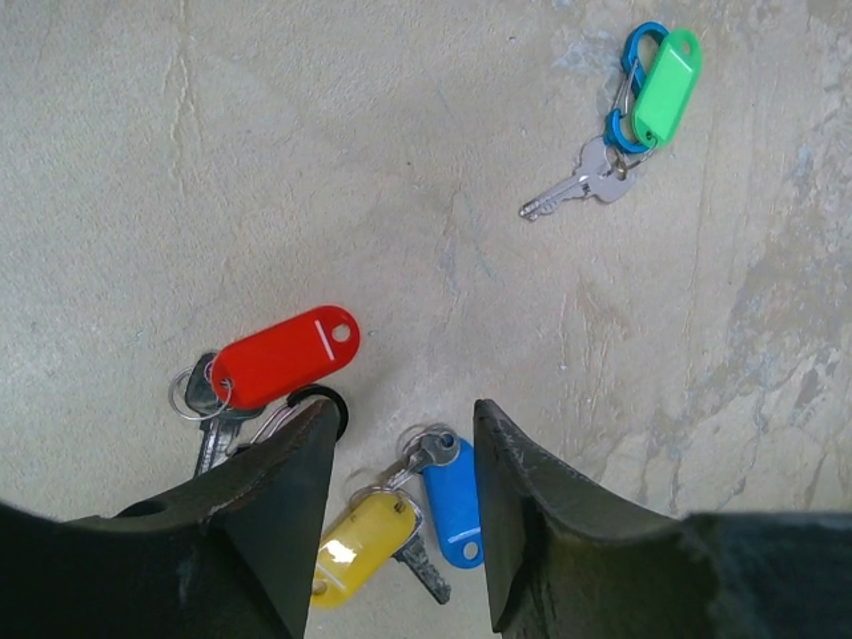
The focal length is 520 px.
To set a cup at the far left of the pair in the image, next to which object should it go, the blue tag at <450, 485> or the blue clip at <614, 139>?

the blue tag

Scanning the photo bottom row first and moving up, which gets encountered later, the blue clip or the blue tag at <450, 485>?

the blue clip

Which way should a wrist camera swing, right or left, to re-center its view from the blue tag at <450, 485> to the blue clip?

right

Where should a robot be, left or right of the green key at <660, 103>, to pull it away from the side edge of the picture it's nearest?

left

